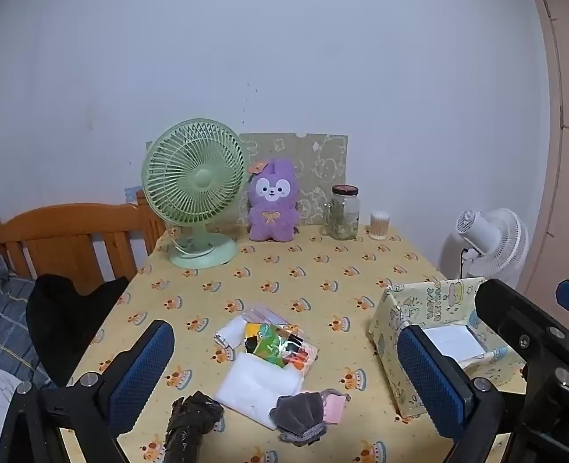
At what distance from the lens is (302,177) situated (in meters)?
0.794

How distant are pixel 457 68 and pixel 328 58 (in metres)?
0.484

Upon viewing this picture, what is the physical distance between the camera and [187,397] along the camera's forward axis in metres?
0.281

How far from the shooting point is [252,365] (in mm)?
293

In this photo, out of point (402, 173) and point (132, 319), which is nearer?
point (132, 319)

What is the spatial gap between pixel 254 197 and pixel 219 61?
0.413 meters

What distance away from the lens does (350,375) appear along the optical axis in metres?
0.319

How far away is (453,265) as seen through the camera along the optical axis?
967mm

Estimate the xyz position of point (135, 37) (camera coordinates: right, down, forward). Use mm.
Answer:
(-447, -598, 567)

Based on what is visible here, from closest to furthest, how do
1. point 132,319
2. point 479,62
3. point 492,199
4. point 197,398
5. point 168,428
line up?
point 168,428 → point 197,398 → point 132,319 → point 479,62 → point 492,199

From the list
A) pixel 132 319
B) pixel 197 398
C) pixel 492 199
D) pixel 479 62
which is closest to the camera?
pixel 197 398

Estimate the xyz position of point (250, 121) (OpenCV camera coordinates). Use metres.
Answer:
(-0.096, -0.313, 0.718)

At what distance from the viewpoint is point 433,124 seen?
29.71 inches

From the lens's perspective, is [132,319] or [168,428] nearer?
[168,428]

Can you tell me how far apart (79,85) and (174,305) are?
0.782 metres

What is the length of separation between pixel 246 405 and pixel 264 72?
0.765 metres

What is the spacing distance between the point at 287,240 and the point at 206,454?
1.875 ft

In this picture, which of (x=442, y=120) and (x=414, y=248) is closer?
(x=414, y=248)

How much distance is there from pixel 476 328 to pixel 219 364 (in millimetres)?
413

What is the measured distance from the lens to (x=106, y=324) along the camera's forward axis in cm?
38.9

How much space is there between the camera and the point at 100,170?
70.6cm

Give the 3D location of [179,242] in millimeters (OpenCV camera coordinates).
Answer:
(-265, 25, 651)

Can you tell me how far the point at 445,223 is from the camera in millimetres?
892
